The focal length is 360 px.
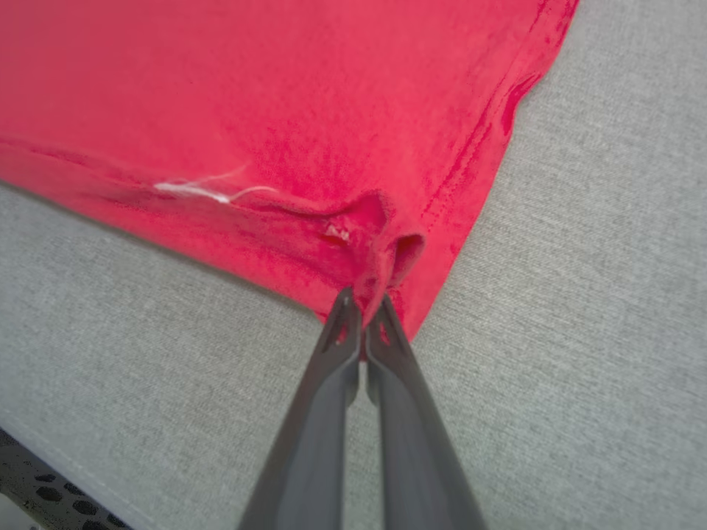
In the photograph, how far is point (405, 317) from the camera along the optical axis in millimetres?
129

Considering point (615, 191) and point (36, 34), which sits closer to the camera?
point (615, 191)

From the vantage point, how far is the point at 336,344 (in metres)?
0.083

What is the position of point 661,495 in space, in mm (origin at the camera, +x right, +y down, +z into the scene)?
(101, 75, 114)

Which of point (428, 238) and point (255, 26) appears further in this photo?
point (255, 26)

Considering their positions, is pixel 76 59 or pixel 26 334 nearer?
pixel 26 334

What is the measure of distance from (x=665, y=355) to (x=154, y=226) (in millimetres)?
197

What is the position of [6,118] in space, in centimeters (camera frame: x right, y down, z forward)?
(-16.6, -7.0, 16.3)

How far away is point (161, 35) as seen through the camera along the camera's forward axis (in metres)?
0.171

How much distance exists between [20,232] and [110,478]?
11.6 centimetres

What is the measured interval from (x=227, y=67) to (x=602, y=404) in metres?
0.201

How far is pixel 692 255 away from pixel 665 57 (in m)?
0.100

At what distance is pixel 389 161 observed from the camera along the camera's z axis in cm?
14.2

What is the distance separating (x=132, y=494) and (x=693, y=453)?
7.80 inches

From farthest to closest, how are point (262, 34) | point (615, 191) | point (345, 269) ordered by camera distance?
point (262, 34)
point (615, 191)
point (345, 269)

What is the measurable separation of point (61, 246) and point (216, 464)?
0.115 meters

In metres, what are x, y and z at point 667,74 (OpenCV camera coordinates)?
(0.144, -0.087, 0.161)

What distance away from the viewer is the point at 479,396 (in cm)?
12.6

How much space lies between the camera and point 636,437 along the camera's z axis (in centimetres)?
11.9

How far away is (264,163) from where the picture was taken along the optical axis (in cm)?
14.6

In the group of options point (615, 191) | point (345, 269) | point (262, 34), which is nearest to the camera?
point (345, 269)

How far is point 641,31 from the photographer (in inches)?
6.70

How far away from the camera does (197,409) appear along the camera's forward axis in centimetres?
13.4
